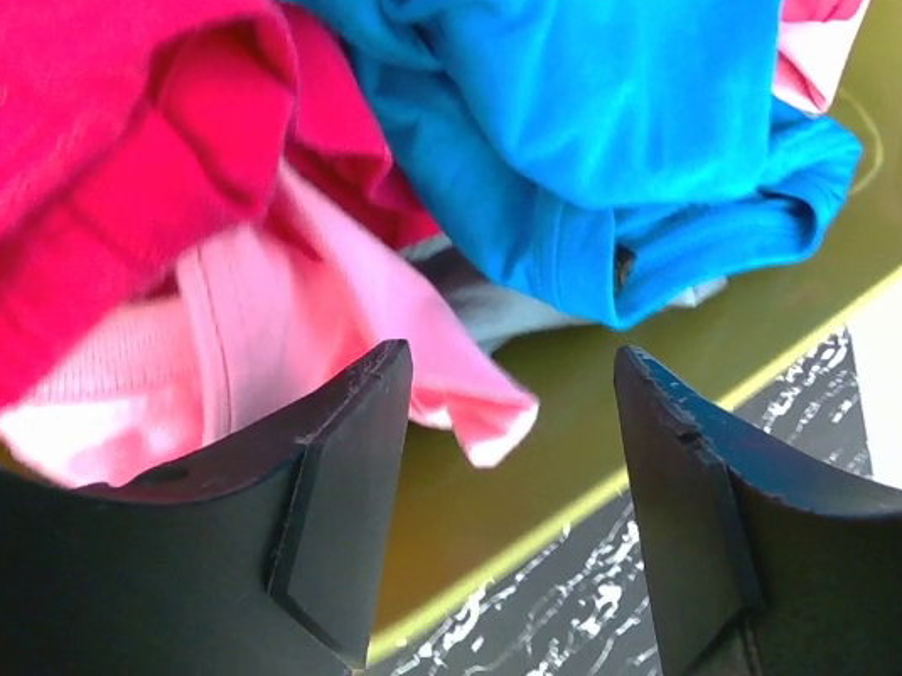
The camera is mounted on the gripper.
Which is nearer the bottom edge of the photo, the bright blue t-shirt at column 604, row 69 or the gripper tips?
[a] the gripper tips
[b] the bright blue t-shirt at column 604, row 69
[a] the gripper tips
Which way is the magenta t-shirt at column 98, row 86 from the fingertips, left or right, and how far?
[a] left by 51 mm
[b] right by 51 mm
[a] left by 51 mm
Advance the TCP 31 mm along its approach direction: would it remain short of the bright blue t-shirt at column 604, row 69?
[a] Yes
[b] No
[a] Yes
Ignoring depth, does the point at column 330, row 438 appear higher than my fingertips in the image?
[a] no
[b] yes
[a] no
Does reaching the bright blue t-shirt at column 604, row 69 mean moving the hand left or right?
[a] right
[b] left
[a] right
